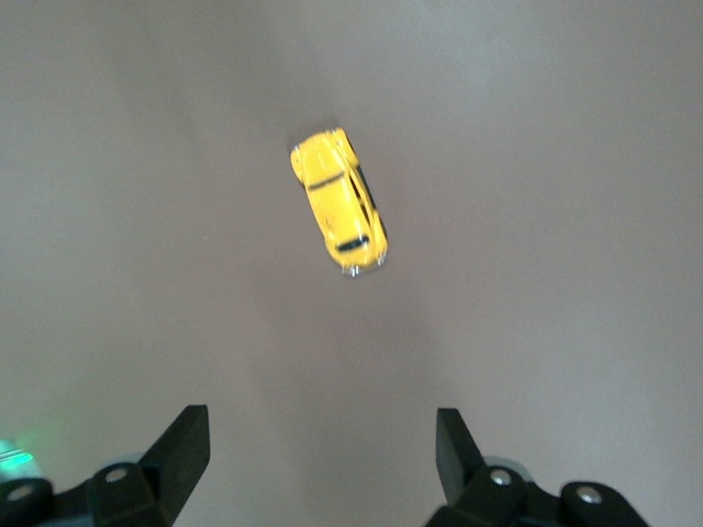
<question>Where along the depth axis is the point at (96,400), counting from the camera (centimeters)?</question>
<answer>40.2</answer>
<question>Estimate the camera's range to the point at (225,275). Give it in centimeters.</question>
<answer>35.5</answer>
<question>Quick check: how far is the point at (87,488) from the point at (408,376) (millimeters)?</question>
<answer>269</answer>
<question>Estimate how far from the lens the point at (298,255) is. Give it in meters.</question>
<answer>0.343</answer>
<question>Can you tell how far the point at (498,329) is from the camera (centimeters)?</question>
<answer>32.9</answer>
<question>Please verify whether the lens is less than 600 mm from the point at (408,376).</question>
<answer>Yes.</answer>
